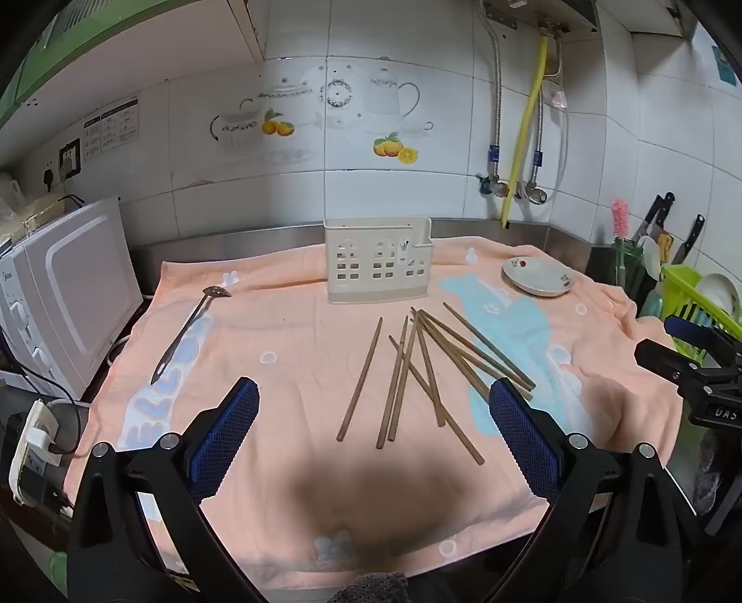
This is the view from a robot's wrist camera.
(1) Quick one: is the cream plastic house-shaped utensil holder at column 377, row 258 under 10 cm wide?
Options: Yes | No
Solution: No
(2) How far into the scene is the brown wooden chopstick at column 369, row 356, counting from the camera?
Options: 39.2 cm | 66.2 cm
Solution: 39.2 cm
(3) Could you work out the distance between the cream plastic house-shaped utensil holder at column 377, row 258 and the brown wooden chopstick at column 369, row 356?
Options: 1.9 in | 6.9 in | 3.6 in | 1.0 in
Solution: 6.9 in
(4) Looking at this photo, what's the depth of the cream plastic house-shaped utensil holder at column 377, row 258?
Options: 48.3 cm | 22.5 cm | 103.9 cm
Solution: 48.3 cm
